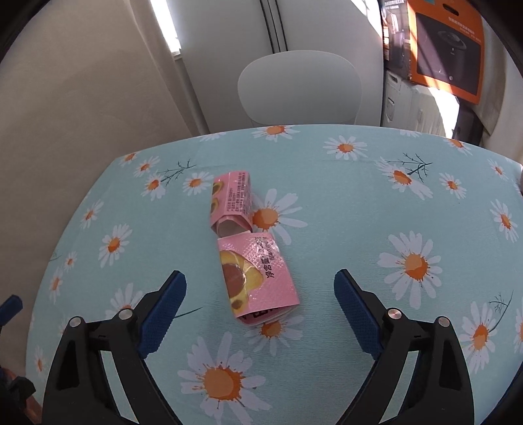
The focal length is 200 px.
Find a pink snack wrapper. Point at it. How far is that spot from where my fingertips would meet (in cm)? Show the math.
Where the fingertips would meet: at (258, 274), depth ≈ 12.9 cm
Pink snack wrapper: at (258, 280), depth ≈ 11.2 cm
Forward = object depth - fingertip depth = 11.2 - 12.9 = -1.7 cm
Right of the fingertips ≈ 0.0 cm
Down from the fingertips ≈ -0.1 cm
Distance = sqrt(forward^2 + right^2 + down^2) = sqrt((-1.7)^2 + 0.0^2 + (-0.1)^2) = 1.7 cm
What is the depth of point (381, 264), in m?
0.124
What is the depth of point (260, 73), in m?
0.514
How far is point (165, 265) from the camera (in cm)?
16.5
